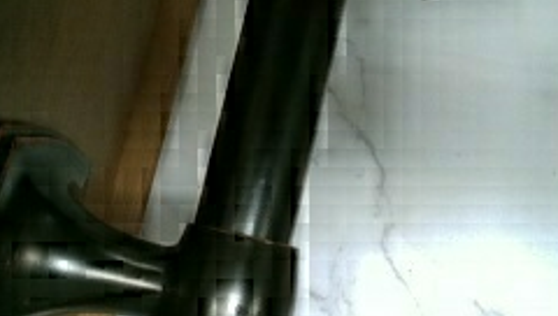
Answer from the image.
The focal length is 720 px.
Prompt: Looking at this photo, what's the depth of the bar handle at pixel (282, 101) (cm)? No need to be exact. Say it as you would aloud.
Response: Thirteen centimetres.

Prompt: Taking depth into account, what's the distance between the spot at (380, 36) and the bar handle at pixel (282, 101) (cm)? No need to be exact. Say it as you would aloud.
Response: Eleven centimetres.

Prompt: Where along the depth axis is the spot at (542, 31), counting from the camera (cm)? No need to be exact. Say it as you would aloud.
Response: Twenty-two centimetres.

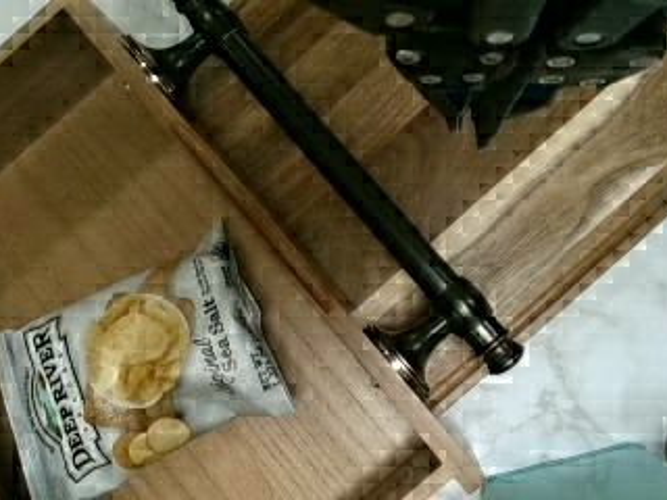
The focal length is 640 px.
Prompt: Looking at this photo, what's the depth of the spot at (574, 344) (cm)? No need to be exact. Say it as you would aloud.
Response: Forty-three centimetres.

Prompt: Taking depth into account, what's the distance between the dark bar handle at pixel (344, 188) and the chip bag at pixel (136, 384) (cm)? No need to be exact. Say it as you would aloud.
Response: Seventeen centimetres.

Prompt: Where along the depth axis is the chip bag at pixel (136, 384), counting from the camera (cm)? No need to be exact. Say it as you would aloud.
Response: Thirty-nine centimetres.

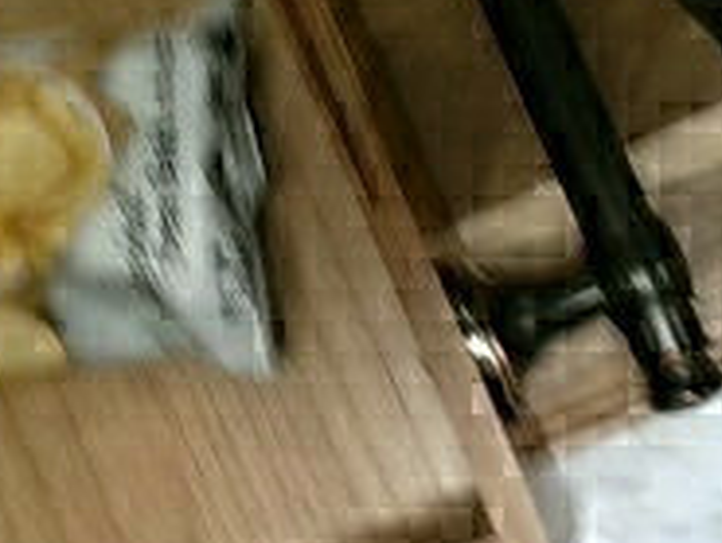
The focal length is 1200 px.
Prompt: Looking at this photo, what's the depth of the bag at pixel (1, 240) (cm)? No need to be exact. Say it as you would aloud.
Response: Thirty-eight centimetres.

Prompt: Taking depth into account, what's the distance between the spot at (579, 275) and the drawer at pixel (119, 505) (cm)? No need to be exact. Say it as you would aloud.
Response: Eighteen centimetres.

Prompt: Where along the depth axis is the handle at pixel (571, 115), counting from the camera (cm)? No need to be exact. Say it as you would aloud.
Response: Thirty-four centimetres.

